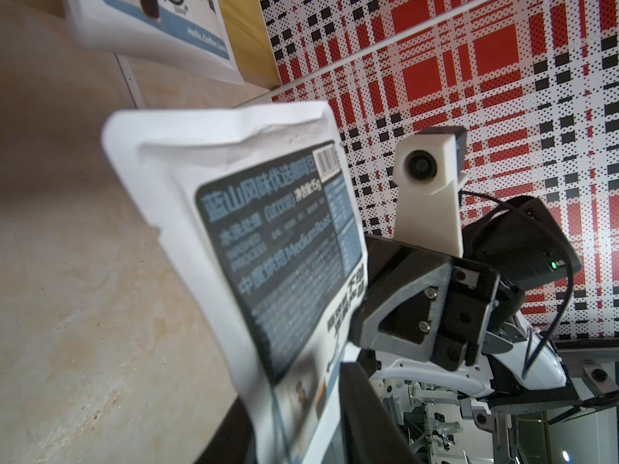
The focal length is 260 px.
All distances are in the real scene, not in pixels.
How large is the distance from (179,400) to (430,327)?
0.25 metres

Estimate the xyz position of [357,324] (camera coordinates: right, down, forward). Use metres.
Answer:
(0.024, 0.043, 0.129)

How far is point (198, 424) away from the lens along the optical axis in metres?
0.28

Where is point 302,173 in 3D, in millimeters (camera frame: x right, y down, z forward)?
(-2, -18, 87)

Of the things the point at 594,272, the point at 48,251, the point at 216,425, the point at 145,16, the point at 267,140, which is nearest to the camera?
the point at 267,140

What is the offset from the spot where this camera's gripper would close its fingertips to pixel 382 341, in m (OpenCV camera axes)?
(0.042, 0.007, 0.050)

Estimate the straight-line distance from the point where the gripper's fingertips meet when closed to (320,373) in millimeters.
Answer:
5

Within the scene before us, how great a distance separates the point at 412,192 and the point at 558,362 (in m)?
0.38

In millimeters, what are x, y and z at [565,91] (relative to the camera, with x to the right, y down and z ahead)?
(495, -257, 511)

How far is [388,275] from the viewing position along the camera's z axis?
16.0 centimetres

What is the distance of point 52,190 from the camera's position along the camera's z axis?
19.5cm

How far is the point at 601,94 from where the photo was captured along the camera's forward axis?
497mm

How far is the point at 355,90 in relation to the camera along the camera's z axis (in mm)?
617

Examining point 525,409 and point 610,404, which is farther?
point 610,404

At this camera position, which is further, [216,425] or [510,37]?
[510,37]

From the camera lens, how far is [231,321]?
0.06 metres

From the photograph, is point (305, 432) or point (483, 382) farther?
point (483, 382)

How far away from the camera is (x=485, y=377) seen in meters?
0.42

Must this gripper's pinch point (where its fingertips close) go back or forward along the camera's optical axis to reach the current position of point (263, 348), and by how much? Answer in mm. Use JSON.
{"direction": "back", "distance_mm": 27}

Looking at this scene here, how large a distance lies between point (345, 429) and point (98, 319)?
8.81 inches

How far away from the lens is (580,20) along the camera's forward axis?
477mm

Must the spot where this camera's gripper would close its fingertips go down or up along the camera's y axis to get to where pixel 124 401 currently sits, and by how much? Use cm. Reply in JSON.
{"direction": "down", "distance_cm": 8.4}

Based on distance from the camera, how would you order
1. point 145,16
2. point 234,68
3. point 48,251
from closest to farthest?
point 145,16 < point 234,68 < point 48,251

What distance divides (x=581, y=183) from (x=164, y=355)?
787 mm

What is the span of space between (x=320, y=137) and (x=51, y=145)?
230mm

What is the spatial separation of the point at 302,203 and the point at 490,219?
239mm

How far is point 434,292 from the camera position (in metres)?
0.16
